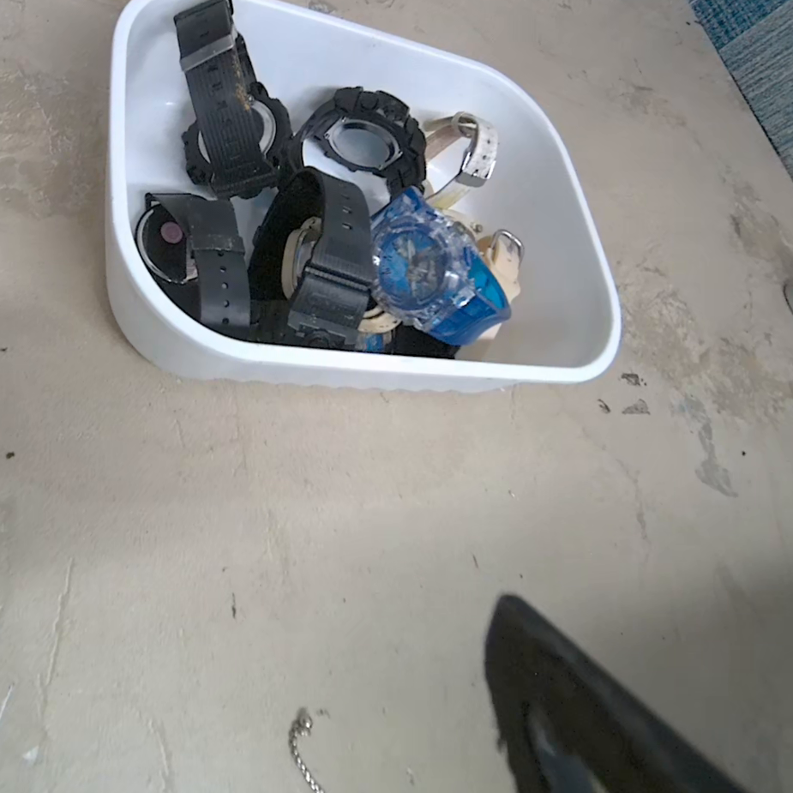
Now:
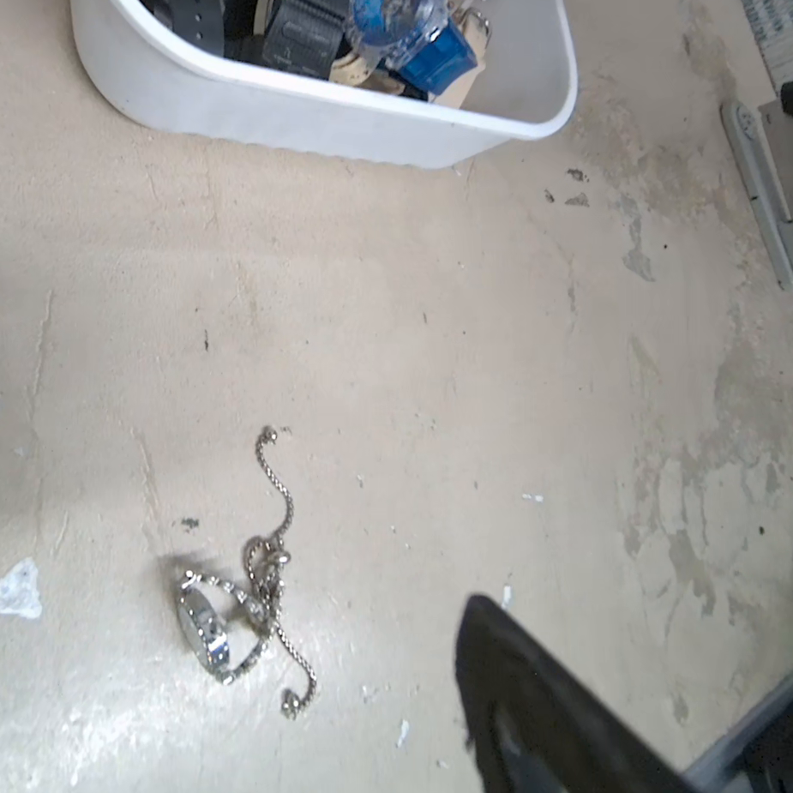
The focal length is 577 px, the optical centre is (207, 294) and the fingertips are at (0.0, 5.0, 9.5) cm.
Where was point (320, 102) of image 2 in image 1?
[346, 369]
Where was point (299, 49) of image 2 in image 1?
[325, 314]
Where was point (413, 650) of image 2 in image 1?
out of view
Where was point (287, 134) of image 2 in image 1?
[317, 379]
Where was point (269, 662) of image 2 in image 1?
out of view
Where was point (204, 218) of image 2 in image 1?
[233, 463]
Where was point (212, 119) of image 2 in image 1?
[238, 374]
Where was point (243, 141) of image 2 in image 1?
[273, 382]
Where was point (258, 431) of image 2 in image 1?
[291, 716]
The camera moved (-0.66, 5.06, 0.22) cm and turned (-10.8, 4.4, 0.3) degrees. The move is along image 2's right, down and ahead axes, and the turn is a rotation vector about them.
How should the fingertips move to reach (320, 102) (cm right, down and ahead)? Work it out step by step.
Match in image 1: (346, 369)
Lens distortion: small, but non-square pixels can throw off triangulation
Depth by eye ≈ 20.4 cm
Right of the camera ≈ 4.0 cm
Down from the camera ≈ -6.4 cm
Offset = (right, down, depth) − fingertips = (4.0, -6.4, 20.4) − (0.0, 5.0, 9.5) = (4.0, -11.4, 10.9) cm
If I closed now, would that point be between the fingertips? no
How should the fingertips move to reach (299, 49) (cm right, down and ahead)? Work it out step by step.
Match in image 1: (325, 314)
Lens distortion: small, but non-square pixels can throw off triangulation
Depth by eye ≈ 20.9 cm
Right of the camera ≈ 3.4 cm
Down from the camera ≈ -8.3 cm
Offset = (right, down, depth) − fingertips = (3.4, -8.3, 20.9) − (0.0, 5.0, 9.5) = (3.4, -13.3, 11.4) cm
If I closed now, would that point be between the fingertips? no
